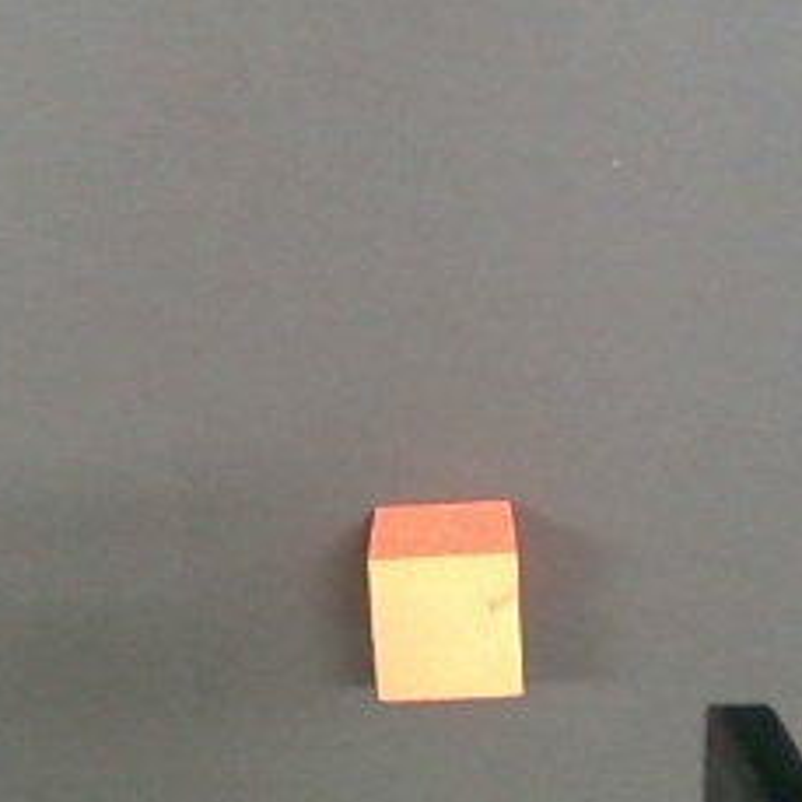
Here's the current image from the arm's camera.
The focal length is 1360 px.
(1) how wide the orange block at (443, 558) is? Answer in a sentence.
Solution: I'd estimate 59 mm.
